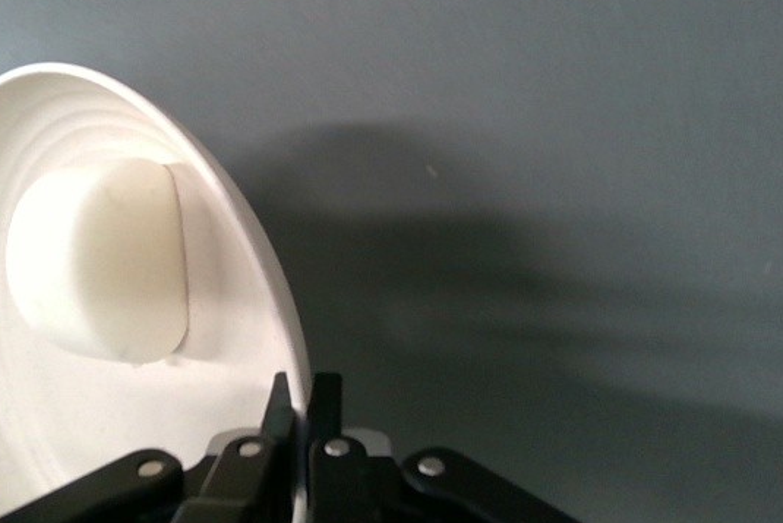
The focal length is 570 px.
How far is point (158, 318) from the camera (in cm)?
16.5
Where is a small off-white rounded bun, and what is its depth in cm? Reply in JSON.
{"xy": [97, 260], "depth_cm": 14.9}
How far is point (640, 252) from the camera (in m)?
0.19
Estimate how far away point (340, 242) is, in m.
0.25
